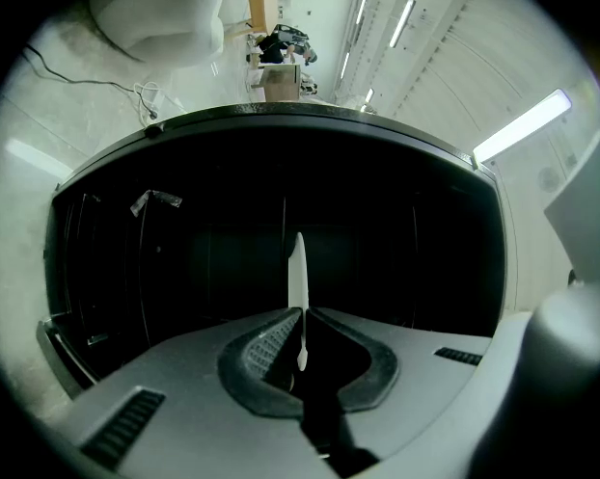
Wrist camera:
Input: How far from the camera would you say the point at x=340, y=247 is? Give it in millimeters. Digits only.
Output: 402
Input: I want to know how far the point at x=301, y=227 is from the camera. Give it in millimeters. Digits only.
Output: 396
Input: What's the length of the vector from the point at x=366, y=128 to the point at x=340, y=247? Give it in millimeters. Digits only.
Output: 327
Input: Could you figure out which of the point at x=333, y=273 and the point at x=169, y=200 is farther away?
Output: point at x=333, y=273
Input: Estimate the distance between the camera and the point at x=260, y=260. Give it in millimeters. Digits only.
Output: 380
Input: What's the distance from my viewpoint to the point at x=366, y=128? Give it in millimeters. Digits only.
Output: 103
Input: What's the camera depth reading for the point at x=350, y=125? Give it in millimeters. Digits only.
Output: 102
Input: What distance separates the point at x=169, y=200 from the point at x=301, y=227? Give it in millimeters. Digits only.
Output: 304
